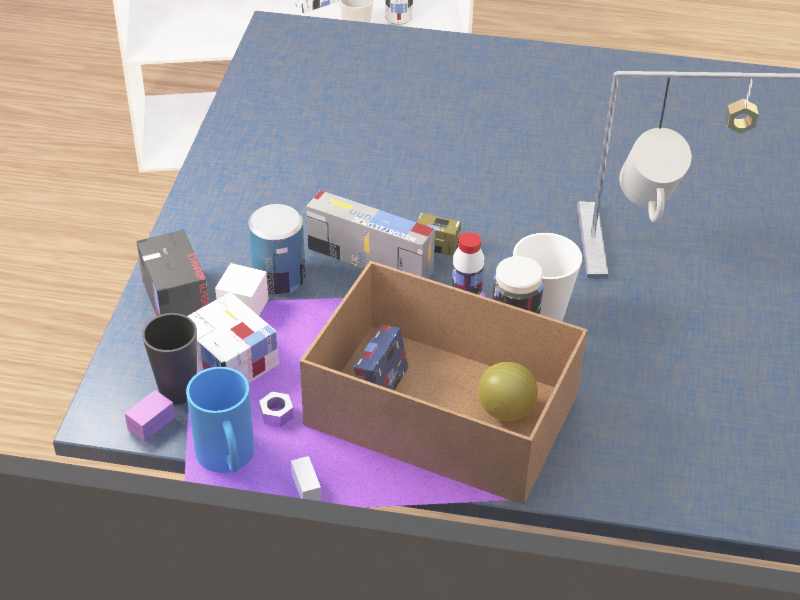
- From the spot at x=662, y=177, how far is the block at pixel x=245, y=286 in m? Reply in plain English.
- About 0.58 m, straight-line.
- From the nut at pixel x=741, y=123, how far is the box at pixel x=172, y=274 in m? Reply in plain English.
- About 0.80 m, straight-line.
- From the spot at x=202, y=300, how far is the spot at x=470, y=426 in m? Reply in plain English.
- About 0.45 m, straight-line.
